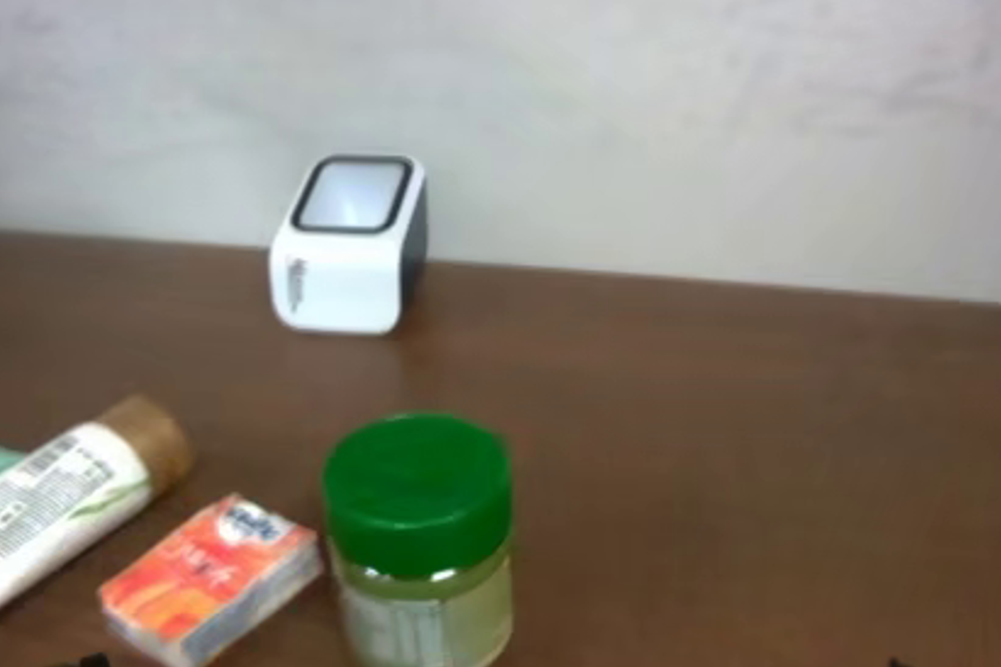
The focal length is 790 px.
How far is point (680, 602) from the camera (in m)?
0.33
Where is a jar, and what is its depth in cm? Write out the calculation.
Position in the image: (420, 478)
Endpoints: (332, 550), (507, 550)
Apparent size = 507 - 332 = 175 px
Actual size ≈ 6.0 cm
Distance from the camera = focal length · actual size / apparent size = 790 · 6.0 / 175 = 27.1 cm
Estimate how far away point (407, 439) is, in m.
0.29
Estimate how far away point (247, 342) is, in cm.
54.1
